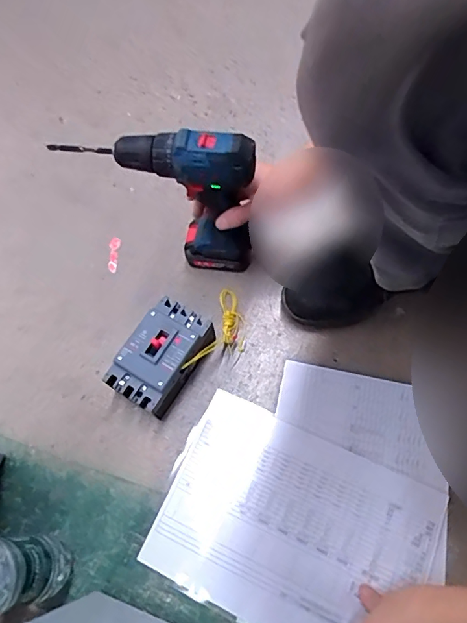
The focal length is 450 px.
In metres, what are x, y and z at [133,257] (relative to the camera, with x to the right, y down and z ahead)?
(-0.148, -0.081, 0.673)

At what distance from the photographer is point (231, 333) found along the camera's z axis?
60.3cm

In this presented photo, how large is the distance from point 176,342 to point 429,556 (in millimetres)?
367

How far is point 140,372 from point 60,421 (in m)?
0.135

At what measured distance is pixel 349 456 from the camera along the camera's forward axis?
1.777 ft

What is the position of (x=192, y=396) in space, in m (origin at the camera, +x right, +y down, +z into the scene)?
(-0.052, 0.110, 0.582)

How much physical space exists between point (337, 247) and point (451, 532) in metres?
0.355

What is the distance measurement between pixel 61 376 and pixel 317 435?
33.9cm

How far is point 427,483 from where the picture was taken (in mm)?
523

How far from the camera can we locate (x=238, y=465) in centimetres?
54.4

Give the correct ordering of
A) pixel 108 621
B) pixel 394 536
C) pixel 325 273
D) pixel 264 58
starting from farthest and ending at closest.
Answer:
pixel 264 58 > pixel 325 273 > pixel 394 536 > pixel 108 621

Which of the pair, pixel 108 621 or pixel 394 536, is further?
pixel 394 536

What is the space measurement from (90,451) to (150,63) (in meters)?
0.676

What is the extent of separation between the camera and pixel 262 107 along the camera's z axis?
0.770m

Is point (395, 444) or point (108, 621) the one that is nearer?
point (108, 621)

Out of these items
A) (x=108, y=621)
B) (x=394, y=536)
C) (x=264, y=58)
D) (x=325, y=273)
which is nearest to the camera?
(x=108, y=621)

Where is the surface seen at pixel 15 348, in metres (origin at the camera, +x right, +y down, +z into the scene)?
(-0.297, 0.051, 0.615)

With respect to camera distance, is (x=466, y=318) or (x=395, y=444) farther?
(x=395, y=444)

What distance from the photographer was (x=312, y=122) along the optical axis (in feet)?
0.871

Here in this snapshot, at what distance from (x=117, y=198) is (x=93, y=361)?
0.269 meters

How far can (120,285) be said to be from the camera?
653mm

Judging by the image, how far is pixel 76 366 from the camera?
0.604m

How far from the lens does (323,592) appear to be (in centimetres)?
48.9
